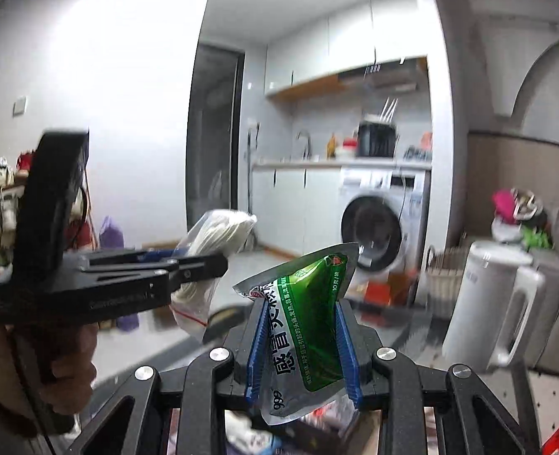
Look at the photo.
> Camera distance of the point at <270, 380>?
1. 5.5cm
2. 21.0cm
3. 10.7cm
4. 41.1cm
3.
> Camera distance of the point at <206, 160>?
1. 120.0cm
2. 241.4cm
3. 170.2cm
2.
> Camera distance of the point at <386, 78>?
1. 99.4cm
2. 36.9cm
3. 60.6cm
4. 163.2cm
4.
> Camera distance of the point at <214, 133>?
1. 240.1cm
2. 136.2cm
1.
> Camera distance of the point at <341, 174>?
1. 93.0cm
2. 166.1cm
2.
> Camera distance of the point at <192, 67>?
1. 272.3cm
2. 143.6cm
2.
